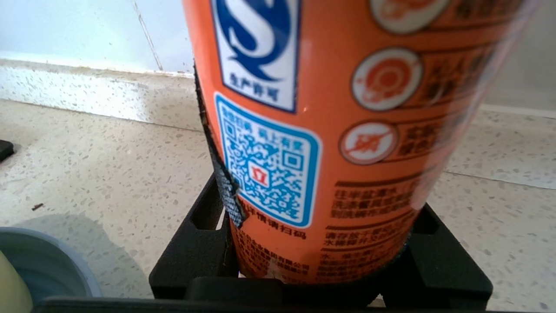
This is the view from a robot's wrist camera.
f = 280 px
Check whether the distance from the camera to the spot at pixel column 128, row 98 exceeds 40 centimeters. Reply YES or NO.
NO
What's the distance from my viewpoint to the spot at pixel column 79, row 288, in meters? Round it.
approximately 0.13 meters
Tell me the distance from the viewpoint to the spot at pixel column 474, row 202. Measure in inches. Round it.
approximately 7 inches
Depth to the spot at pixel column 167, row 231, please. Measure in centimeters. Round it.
approximately 17 centimeters
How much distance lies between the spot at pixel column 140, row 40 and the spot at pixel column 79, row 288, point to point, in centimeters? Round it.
approximately 17 centimeters
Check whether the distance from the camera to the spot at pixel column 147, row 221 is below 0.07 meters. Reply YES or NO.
NO
